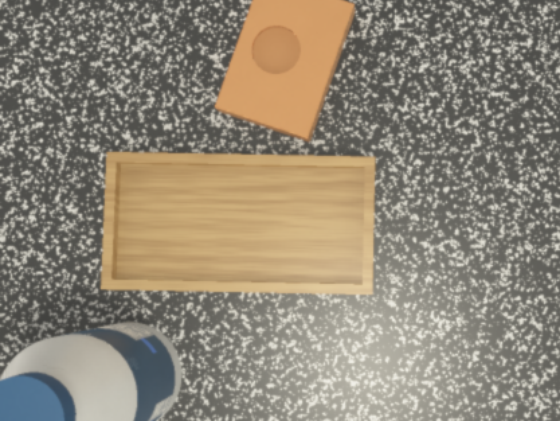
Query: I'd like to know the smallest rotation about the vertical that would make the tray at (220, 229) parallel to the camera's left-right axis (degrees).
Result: 1 degree
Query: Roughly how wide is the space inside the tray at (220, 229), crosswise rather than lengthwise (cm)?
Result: 5.4 cm
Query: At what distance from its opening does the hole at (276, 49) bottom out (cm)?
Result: 0.4 cm
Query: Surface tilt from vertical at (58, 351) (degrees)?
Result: 22 degrees
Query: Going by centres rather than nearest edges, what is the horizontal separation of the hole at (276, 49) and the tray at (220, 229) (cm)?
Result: 8.2 cm
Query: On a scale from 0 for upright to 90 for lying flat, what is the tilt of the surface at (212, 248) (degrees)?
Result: 90 degrees
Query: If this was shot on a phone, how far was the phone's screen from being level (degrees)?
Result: 7 degrees
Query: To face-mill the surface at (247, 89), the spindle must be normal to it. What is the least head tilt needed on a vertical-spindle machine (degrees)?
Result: 0 degrees
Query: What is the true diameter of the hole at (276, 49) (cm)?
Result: 2.3 cm
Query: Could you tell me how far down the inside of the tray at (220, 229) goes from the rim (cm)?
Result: 0.8 cm
